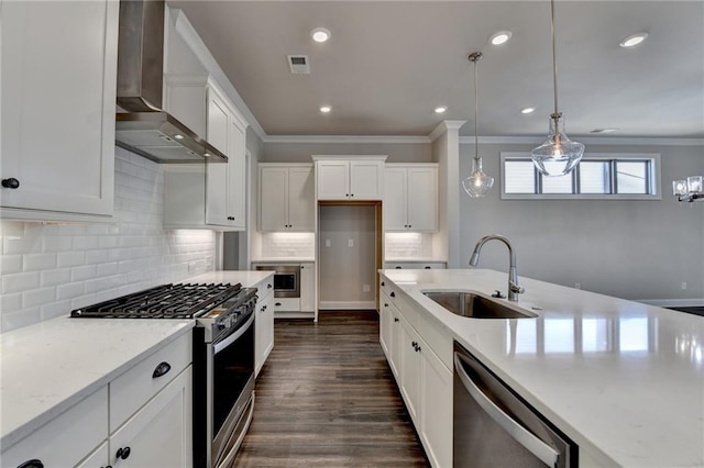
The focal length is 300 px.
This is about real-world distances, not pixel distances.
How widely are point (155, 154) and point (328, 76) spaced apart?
1.91 metres

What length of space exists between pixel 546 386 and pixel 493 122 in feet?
15.1

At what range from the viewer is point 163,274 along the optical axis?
2.19 meters

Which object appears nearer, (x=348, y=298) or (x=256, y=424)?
(x=256, y=424)

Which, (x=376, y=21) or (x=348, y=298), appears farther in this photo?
(x=348, y=298)

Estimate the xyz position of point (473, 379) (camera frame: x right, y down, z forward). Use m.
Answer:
(0.43, 0.52, 1.05)

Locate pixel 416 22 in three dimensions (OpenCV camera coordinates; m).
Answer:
(0.50, -1.64, 2.30)

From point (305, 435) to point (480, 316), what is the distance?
1.41 meters

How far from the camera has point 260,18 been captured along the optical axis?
224cm

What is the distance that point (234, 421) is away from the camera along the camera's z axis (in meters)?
1.67

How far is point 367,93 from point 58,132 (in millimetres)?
3036

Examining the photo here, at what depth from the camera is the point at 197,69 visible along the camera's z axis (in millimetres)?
2574

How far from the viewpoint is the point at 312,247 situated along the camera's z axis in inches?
196

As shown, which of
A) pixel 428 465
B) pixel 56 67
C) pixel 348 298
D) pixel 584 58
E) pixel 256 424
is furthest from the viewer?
pixel 348 298

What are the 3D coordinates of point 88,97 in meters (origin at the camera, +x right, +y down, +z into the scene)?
(-1.02, -0.53, 1.14)

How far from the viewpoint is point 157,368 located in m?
1.09

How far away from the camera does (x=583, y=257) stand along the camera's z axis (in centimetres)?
519

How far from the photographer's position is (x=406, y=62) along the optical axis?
2.86 metres

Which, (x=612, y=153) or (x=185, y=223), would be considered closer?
(x=185, y=223)

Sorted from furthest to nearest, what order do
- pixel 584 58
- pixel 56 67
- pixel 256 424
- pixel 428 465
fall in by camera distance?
1. pixel 584 58
2. pixel 256 424
3. pixel 428 465
4. pixel 56 67

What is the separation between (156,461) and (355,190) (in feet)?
12.7

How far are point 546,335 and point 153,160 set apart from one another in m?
2.47

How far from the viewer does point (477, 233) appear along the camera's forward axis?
5.14m
